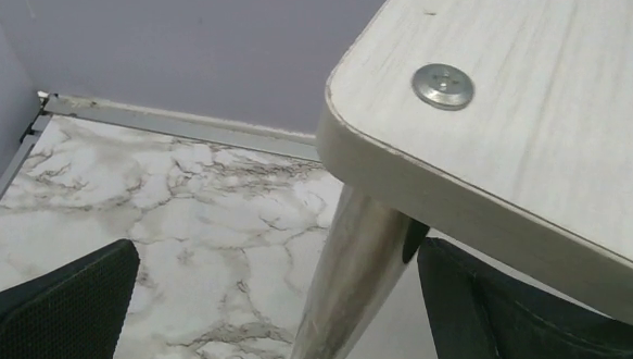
Question: Find the distance between the point at (429, 2) and the point at (14, 50). Use cm. Round it.
Answer: 53 centimeters

Question: How far away from the viewer does the point at (14, 50) sit? Use cm. Round it.
Answer: 50 centimeters

Question: Please tell me the depth of the point at (91, 150) as seen from the camera. Use cm. Round it.
Answer: 49 centimeters

